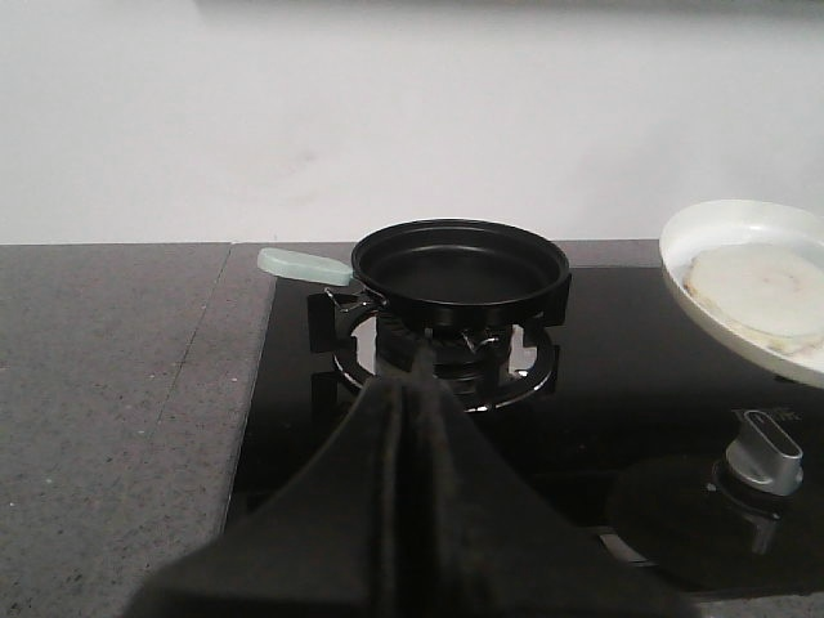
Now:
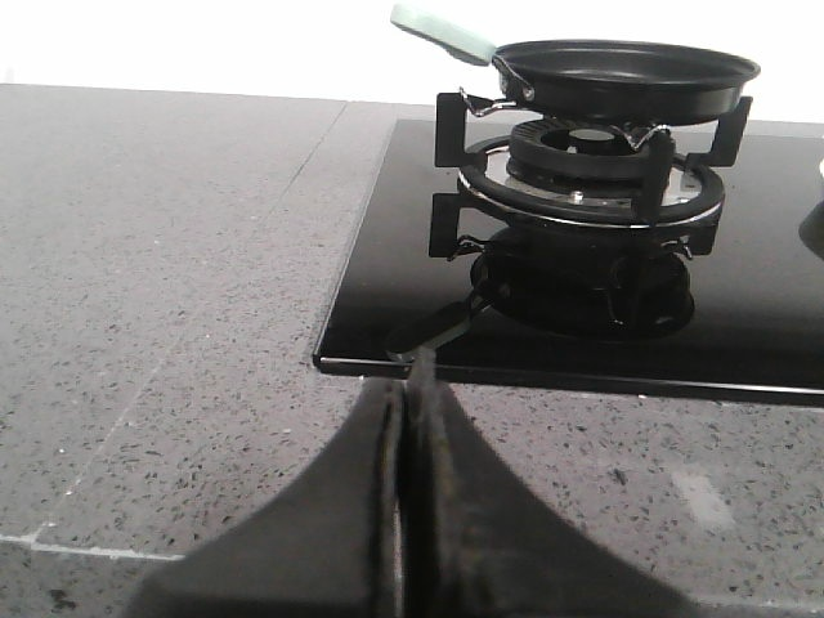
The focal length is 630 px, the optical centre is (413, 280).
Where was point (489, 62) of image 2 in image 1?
[347, 285]
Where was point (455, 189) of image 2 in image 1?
[331, 368]
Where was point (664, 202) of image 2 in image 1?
[504, 381]
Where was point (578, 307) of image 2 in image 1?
hidden
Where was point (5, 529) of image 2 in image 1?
out of view
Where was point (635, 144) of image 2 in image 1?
[473, 349]
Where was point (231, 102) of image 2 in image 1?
[113, 258]
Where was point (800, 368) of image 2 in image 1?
hidden
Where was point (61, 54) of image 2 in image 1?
out of view
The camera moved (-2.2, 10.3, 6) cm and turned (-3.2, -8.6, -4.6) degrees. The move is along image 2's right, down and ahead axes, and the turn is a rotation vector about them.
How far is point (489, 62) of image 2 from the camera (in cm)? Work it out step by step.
Same point in image 1: (347, 285)
Lens distortion: small
With the camera's turn undone = (347, 285) rotated by (3.2, 8.6, 4.6) degrees = (443, 248)
Shift in y = 248 - 62 = 186 px
Pixels from centre = 248 - 280 = -32 px
Depth = (focal length * move down - pixels from centre * move ahead) / shift = (630 * 10.3 - (-32) * 6) / 186 = (6489 - (-192)) / 186 = 6681 / 186 = 35.9 cm
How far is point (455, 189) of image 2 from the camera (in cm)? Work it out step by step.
Same point in image 1: (331, 368)
Lens distortion: small
With the camera's turn undone = (331, 368) rotated by (3.2, 8.6, 4.6) degrees = (421, 329)
Shift in y = 329 - 189 = 140 px
Pixels from centre = 329 - 280 = 49 px
Depth = (focal length * move down - pixels from centre * move ahead) / shift = (630 * 10.3 - 49 * 6) / 140 = (6489 - 294) / 140 = 6195 / 140 = 44.2 cm
